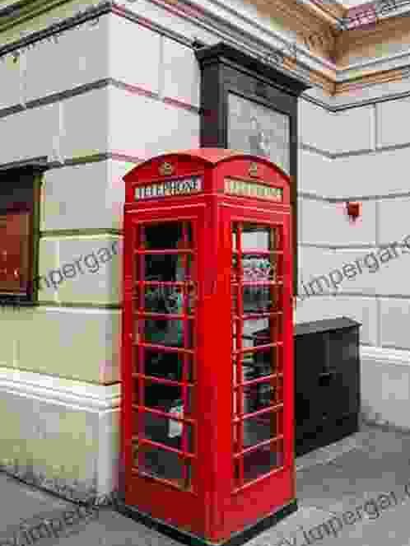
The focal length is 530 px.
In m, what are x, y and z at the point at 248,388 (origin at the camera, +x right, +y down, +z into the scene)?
(0.35, 0.93, 4.31)

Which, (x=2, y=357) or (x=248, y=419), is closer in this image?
(x=248, y=419)

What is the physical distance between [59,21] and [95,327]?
2.78 m

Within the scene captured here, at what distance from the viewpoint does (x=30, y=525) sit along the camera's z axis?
4.05 m

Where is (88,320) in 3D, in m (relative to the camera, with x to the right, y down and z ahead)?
(-0.98, 0.40, 4.50)

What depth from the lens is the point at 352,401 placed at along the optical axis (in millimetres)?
6299

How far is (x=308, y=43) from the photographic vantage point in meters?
6.81

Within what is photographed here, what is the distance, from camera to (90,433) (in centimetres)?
432

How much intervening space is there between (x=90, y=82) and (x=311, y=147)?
3.42 meters

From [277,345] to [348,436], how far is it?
111 inches

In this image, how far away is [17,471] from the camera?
4985 millimetres

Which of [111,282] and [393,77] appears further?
[393,77]

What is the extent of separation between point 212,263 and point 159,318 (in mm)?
720

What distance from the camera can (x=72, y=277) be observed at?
15.3ft

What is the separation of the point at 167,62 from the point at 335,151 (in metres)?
3.35

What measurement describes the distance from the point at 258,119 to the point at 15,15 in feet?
8.65

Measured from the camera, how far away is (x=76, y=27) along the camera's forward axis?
4649 millimetres

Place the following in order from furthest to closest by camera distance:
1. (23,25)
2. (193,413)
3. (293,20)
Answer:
1. (293,20)
2. (23,25)
3. (193,413)

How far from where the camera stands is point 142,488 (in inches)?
158

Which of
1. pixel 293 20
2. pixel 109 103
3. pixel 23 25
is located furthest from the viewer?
pixel 293 20

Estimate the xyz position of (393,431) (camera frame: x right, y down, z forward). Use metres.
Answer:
(2.30, 1.94, 6.56)

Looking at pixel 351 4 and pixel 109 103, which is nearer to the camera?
pixel 109 103

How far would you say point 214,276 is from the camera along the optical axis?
3.49m
